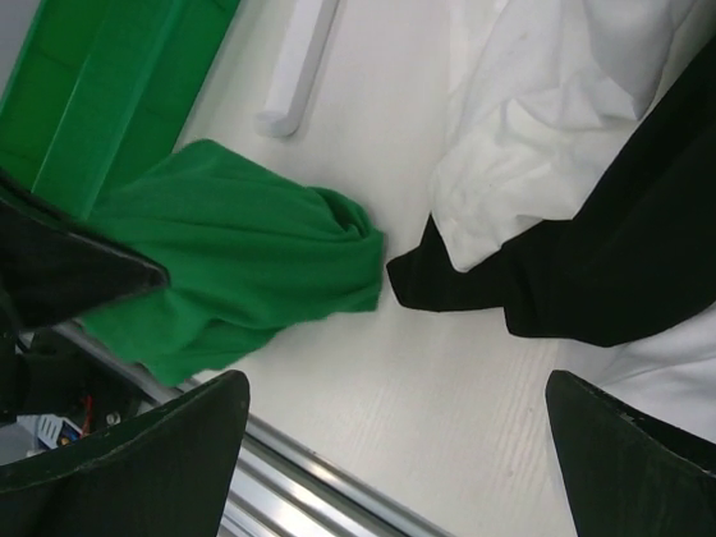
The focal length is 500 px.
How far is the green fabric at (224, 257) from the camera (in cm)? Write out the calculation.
True size ≈ 14.3 cm
Opposite edges: (183, 150), (259, 347)
Apparent size = √((259 − 183)² + (347 − 150)²) = 211 px
Distance from the camera = focal length × true size ÷ apparent size = 500 × 14.3 ÷ 211 = 33.9 cm
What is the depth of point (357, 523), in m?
0.384
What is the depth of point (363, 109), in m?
0.427
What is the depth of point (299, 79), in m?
0.442
